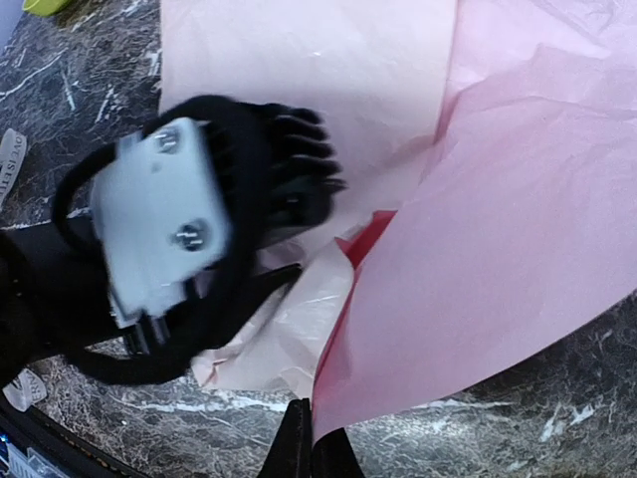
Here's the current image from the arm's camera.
The point at (497, 452) has a depth from the camera of 16.4 centimeters.
The point at (121, 170) has a depth from the camera of 8.8 centimeters.
The point at (565, 30) has a depth from the camera of 16.7 centimeters.
The point at (81, 261) has a depth from the camera of 10.6 centimeters.
The point at (195, 448) has a depth from the camera of 20.5 centimeters.
The point at (15, 251) has a depth from the camera of 9.1 centimeters.
